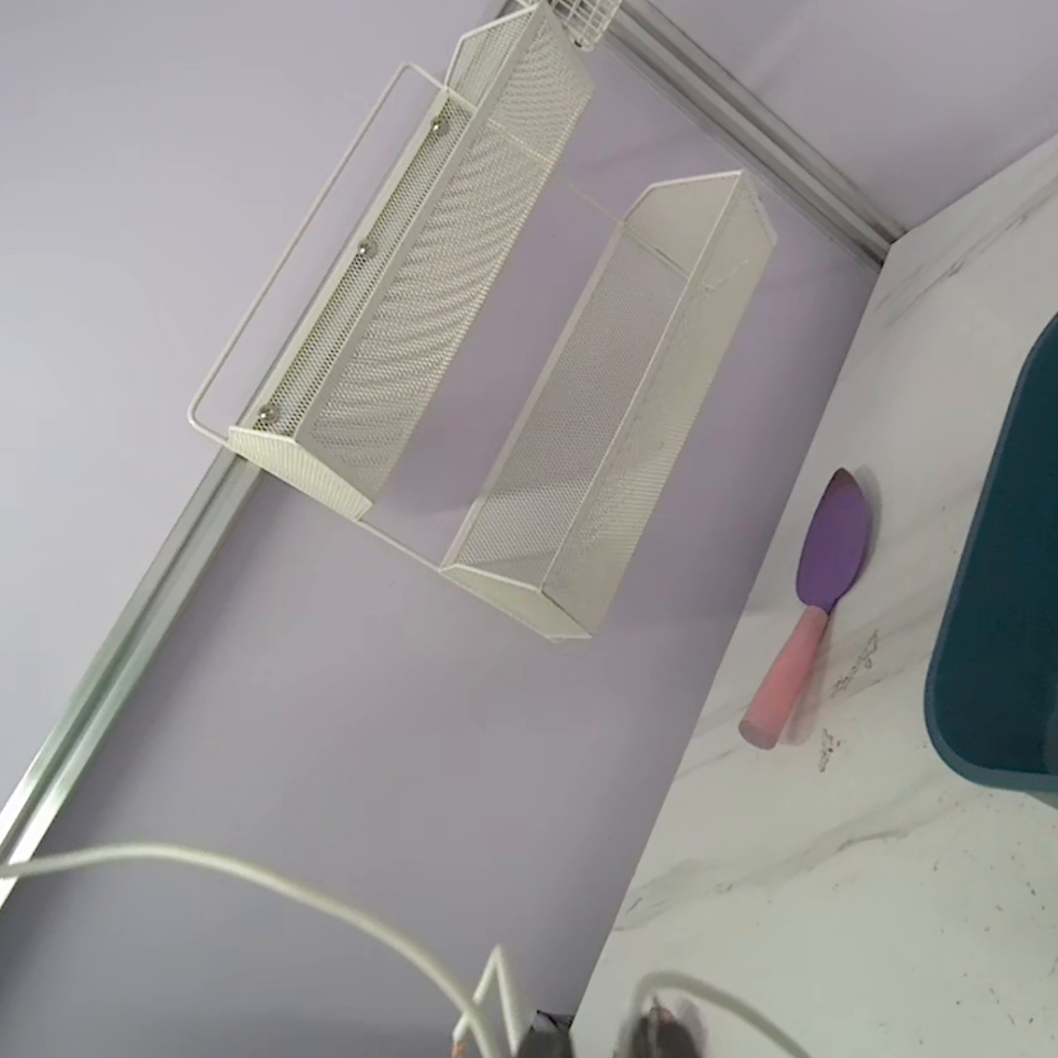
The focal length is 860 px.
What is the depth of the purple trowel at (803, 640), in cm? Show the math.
True size ≈ 19.5 cm
Edge pixels: (766, 748), (857, 485)
Size in the image = √((857 − 766)² + (748 − 485)²) = 278 px
Depth = focal length × true size ÷ size in the image = 860 × 19.5 ÷ 278 = 60.3 cm
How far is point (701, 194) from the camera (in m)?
0.639
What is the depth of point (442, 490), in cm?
67.3
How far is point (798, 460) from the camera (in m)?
0.791
